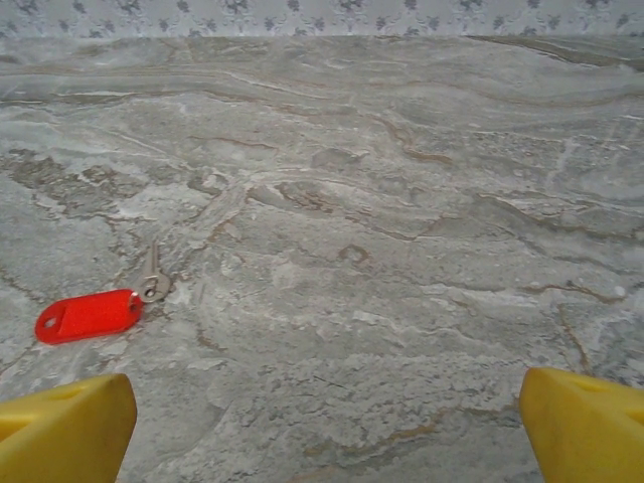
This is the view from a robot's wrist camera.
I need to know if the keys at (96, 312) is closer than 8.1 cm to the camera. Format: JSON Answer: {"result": false}
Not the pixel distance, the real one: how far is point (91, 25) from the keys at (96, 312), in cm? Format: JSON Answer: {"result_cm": 39.9}
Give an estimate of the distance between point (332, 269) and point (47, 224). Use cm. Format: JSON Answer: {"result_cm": 16.8}
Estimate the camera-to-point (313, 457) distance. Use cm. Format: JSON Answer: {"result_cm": 14.1}
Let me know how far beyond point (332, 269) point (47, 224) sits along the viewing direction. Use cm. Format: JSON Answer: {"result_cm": 2.9}
